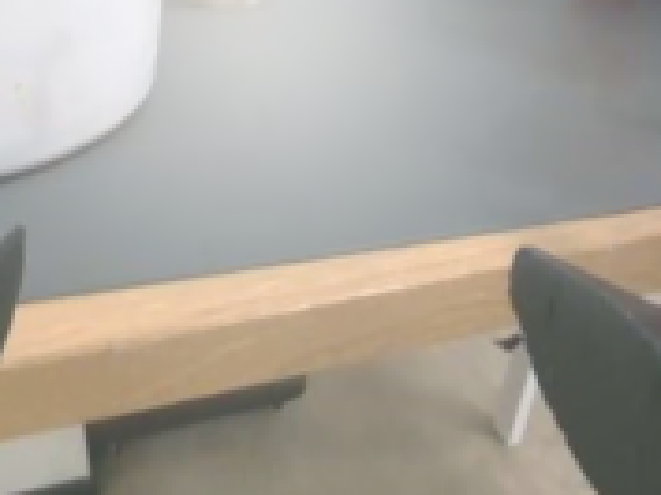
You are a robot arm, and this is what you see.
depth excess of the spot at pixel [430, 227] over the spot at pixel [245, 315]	4.3 cm
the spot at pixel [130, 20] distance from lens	27.5 cm
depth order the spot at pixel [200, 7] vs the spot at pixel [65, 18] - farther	the spot at pixel [200, 7]
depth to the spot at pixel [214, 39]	39.4 cm
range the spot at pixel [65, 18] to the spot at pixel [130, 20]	3.9 cm
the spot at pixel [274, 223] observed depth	25.3 cm
